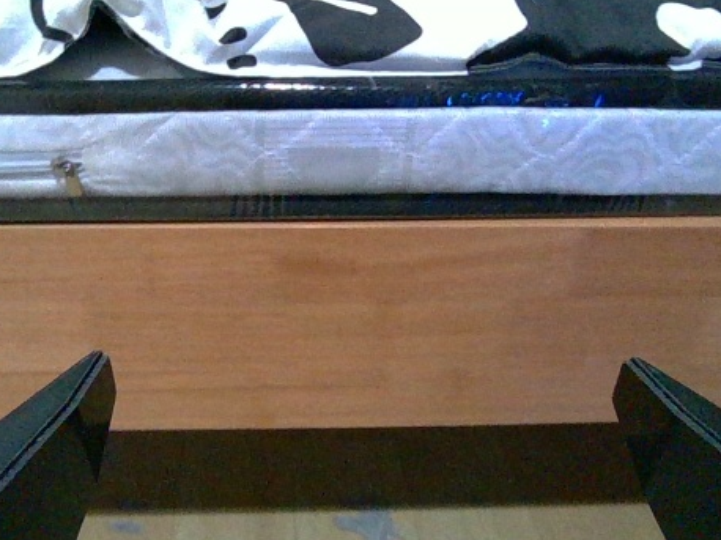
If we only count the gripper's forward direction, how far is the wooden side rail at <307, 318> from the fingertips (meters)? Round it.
0.22 m
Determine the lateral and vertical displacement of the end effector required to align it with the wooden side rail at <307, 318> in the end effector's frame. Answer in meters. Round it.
left 0.01 m and down 0.15 m
